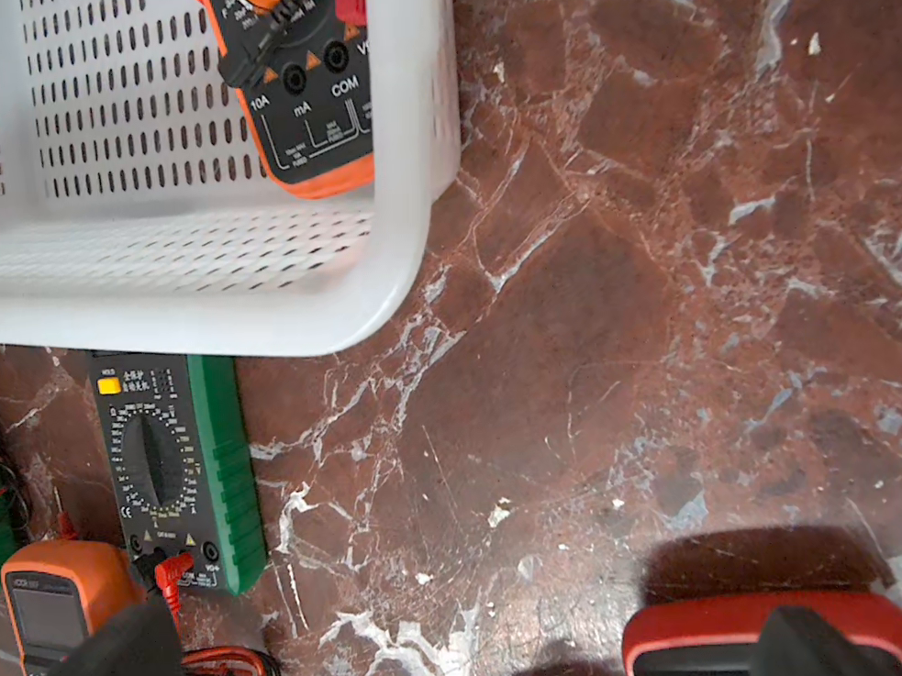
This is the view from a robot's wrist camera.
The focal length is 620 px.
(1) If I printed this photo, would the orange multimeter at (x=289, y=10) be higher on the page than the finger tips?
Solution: yep
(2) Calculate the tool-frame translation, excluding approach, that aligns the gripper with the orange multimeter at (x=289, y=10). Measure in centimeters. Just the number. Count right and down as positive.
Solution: (-6.0, -7.0)
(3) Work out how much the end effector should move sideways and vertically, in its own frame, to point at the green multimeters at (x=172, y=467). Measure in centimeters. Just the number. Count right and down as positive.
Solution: (-14.3, 12.6)
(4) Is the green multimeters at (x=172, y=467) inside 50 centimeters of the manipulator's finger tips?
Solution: yep
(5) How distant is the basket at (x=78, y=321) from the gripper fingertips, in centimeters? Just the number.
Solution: 15.6
